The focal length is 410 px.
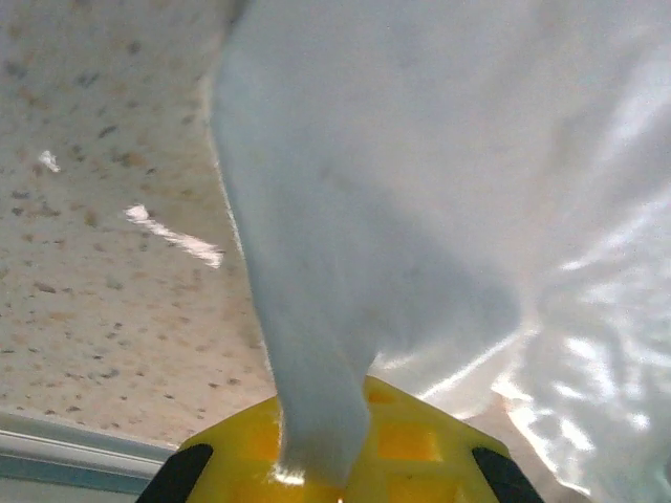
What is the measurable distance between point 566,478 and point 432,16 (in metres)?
0.378

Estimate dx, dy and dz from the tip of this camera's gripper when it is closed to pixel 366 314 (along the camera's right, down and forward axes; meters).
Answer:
(0.010, -0.011, 0.053)

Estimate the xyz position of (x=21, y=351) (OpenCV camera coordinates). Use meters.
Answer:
(-0.084, 0.027, 0.108)

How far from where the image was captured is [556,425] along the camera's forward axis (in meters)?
0.268

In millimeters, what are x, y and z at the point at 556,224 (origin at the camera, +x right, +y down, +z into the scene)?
(88, -10, 162)

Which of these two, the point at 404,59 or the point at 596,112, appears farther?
the point at 596,112

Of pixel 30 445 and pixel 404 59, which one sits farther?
pixel 30 445

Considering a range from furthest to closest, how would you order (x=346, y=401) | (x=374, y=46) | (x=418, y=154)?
(x=418, y=154) > (x=374, y=46) > (x=346, y=401)

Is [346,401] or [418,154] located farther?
[418,154]

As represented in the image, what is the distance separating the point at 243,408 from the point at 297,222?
0.261 feet

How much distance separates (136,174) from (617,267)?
8.30 inches

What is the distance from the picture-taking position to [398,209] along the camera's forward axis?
0.425ft

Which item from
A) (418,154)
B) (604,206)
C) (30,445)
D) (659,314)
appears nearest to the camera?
(418,154)

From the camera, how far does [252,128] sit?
10.0 centimetres

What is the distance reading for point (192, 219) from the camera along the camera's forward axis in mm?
106

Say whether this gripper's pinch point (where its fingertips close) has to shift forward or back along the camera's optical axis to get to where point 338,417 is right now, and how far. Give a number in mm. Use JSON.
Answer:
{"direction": "back", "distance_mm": 22}

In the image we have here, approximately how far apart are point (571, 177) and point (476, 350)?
0.080 m

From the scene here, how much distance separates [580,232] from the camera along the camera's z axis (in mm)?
170

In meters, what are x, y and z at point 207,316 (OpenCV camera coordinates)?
(-0.039, 0.020, 0.124)

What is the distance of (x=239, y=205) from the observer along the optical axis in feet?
0.354

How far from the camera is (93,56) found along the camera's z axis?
8.0cm

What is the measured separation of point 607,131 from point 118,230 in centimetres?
16.1

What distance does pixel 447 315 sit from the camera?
0.162 meters

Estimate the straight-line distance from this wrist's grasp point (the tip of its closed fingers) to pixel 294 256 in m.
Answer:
0.046

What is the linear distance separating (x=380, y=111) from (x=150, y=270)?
7.5cm

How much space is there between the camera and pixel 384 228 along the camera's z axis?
0.131 meters

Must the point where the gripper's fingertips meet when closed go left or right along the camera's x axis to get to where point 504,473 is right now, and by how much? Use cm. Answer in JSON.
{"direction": "right", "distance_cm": 2.2}
